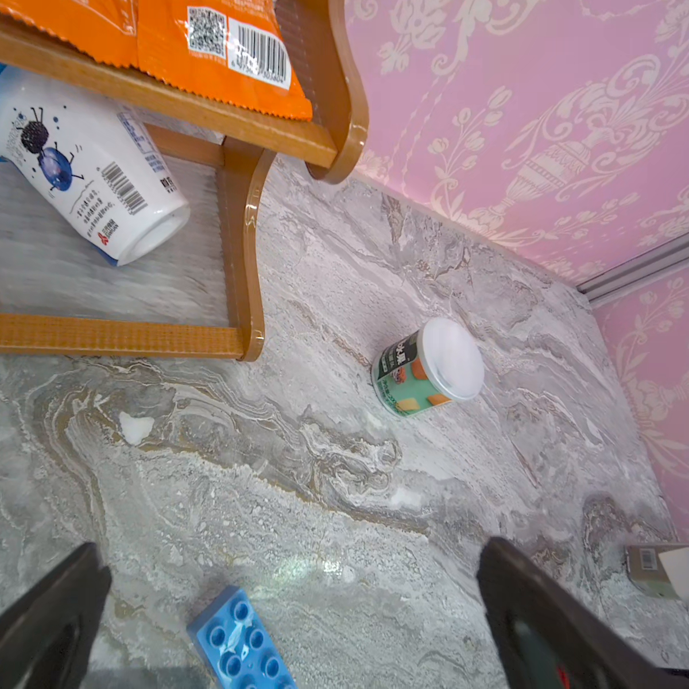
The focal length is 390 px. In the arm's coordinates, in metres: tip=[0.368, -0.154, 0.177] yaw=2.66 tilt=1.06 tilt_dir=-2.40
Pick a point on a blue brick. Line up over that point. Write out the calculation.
Blue brick: pixel (239, 641)
Where the gripper would land: (146, 559)
Gap right in the picture: about 0.051 m
Gap up in the picture: about -0.038 m
Picture right, in the arm's axes = (cos(yaw), sin(yaw)) = (cos(2.66), sin(2.66)) = (-0.886, 0.463)
Picture up, in the arm's axes = (-sin(yaw), cos(yaw)) = (-0.463, -0.886)
Move = gap right * picture right + gap up * picture up = 0.051 * (-0.886, 0.463) + (-0.038) * (-0.463, -0.886) = (-0.028, 0.057) m
New position = tip + move = (0.368, -0.154) + (-0.028, 0.057) = (0.340, -0.097) m
Length of the move = sqrt((-0.028)^2 + 0.057^2) = 0.064 m
Lined up already (within 0.02 m)? 0.064 >= 0.02, so no
